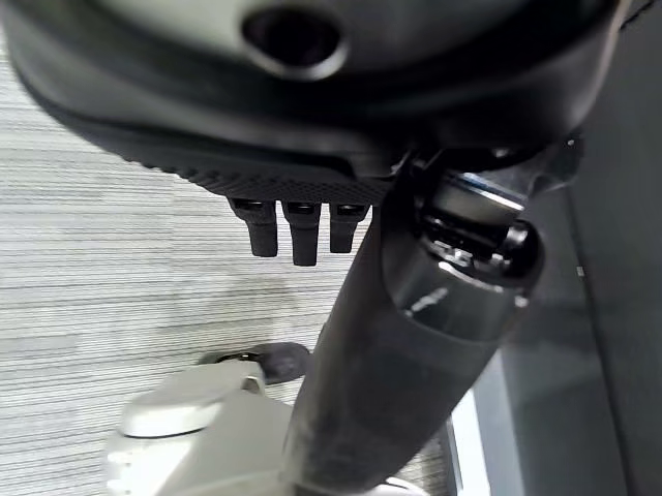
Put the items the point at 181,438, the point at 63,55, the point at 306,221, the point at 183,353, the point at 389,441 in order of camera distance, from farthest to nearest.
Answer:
the point at 183,353 → the point at 181,438 → the point at 306,221 → the point at 389,441 → the point at 63,55

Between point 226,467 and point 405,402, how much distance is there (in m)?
0.129

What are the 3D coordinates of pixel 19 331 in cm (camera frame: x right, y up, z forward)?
(-48.3, -10.5, 45.7)

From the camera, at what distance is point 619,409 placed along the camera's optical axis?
55.4 cm

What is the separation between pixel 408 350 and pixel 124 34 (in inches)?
2.87

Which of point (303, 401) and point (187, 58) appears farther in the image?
point (303, 401)

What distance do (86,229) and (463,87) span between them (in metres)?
0.635

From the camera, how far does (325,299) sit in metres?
0.616

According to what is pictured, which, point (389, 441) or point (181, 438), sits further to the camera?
point (181, 438)

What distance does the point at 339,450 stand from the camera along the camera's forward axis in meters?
0.092

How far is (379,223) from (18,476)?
2.215 feet

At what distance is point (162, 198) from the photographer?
1.803 feet

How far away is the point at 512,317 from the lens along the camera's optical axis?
0.064 meters

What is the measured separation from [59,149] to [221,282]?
33.7cm

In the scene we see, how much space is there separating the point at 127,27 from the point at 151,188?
598 mm

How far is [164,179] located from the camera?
1.821 feet

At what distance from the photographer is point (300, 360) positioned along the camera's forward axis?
571 millimetres

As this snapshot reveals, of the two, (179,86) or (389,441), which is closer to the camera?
(179,86)

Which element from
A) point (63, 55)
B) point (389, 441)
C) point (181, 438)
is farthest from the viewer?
point (181, 438)

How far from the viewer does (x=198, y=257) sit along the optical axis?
1.812 feet

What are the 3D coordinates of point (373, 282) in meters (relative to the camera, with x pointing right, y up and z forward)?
(0.006, -0.005, 0.070)

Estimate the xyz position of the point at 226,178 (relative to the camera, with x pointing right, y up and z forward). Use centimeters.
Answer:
(-2.8, 1.9, 7.3)

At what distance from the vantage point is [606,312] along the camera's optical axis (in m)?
0.564
